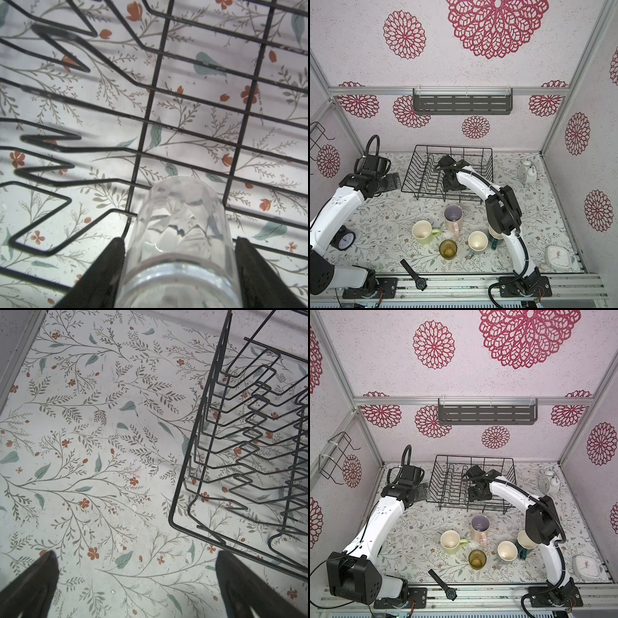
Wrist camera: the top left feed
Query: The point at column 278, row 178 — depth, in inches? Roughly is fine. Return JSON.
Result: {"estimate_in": 6}
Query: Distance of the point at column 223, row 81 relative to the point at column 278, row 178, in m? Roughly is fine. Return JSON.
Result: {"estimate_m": 0.10}
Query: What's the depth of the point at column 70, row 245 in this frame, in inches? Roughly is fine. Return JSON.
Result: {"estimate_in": 8}
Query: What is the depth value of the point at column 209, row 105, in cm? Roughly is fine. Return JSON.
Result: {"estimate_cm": 15}
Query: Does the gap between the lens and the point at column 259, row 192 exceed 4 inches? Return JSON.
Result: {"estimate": true}
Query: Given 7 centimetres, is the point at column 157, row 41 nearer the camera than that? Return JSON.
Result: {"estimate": false}
